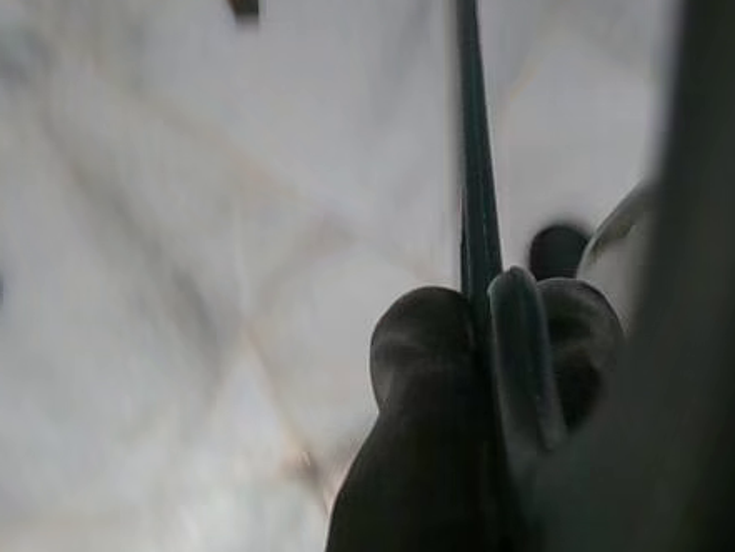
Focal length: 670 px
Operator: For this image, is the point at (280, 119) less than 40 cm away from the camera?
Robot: no
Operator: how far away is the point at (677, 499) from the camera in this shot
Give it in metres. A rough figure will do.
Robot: 0.07 m
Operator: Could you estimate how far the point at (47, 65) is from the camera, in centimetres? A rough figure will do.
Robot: 63 cm
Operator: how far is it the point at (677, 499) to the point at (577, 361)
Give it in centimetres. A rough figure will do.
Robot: 2 cm
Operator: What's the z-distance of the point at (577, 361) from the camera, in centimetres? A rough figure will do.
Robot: 9 cm
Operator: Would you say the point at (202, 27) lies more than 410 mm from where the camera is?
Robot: yes
